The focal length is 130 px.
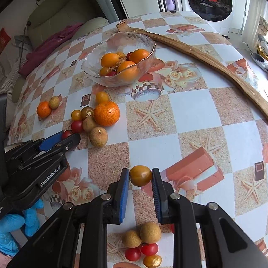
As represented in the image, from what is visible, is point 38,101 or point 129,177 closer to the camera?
point 129,177

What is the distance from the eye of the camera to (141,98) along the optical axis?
188 millimetres

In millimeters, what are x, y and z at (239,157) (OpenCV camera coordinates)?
(138, 28, 122)

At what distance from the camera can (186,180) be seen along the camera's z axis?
0.443 ft

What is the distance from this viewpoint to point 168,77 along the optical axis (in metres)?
0.188

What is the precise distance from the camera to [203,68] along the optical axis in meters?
0.177

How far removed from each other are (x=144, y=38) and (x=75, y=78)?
0.179 metres

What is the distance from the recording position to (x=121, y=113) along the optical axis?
0.620ft

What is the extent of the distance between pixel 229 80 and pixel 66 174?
12.55 inches

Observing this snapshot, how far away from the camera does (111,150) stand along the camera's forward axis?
6.87 inches

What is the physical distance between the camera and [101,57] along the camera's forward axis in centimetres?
21.3

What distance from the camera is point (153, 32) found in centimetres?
24.9

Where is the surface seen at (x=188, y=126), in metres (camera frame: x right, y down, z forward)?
(0.071, -0.010, 0.155)

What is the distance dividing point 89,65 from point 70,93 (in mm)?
83

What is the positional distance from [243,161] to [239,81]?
5.01 inches

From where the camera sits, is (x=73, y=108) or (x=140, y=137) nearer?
(x=140, y=137)

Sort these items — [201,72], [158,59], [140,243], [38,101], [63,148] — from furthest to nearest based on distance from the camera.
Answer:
[38,101]
[158,59]
[201,72]
[63,148]
[140,243]
